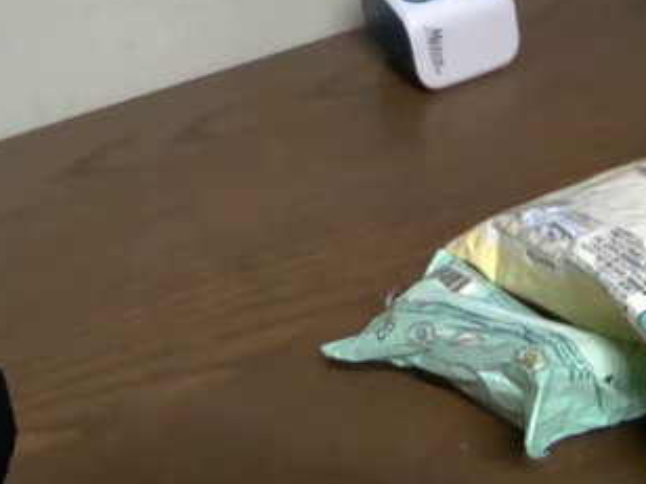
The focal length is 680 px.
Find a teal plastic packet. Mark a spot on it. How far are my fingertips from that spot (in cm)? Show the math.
Where the fingertips would meet: pixel (322, 405), depth ≈ 9.5 cm
Teal plastic packet: pixel (569, 382), depth ≈ 24.2 cm
Forward = object depth − fingertip depth = 24.2 − 9.5 = 14.7 cm
Right of the fingertips ≈ 8.7 cm
Down from the fingertips ≈ 4.4 cm
Straight-line distance = √(forward² + right² + down²) = √(14.7² + 8.7² + 4.4²) = 17.6 cm
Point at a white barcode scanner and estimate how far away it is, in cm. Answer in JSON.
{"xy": [439, 9], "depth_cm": 47.7}
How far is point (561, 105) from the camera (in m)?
0.457
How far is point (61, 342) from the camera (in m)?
0.348
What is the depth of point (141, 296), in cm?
36.7
